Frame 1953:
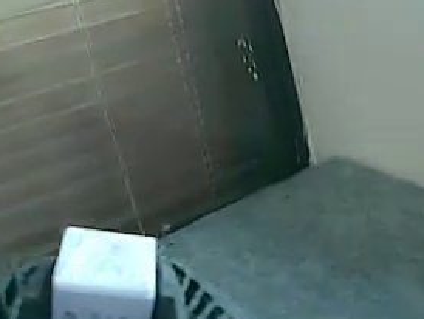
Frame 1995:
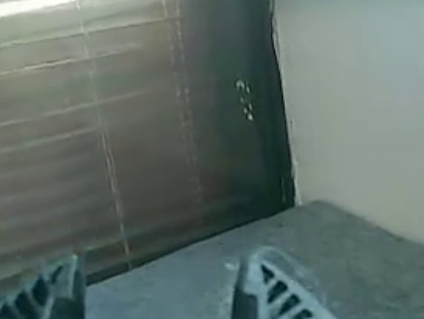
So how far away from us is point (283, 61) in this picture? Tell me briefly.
About 653 millimeters from the camera.
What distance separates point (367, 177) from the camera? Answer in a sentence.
The camera is 623 millimeters from point (367, 177).
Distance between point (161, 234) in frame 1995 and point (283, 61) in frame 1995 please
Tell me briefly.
roughly 199 millimeters
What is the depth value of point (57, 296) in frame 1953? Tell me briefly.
Looks like 112 millimeters.
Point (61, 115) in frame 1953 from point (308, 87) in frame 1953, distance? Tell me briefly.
Best guess: 227 millimeters.
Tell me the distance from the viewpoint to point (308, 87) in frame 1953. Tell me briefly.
Roughly 647 millimeters.
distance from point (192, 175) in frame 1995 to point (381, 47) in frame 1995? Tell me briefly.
Best guess: 215 millimeters.
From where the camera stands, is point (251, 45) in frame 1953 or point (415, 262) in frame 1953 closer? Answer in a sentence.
Point (415, 262) in frame 1953 is in front.
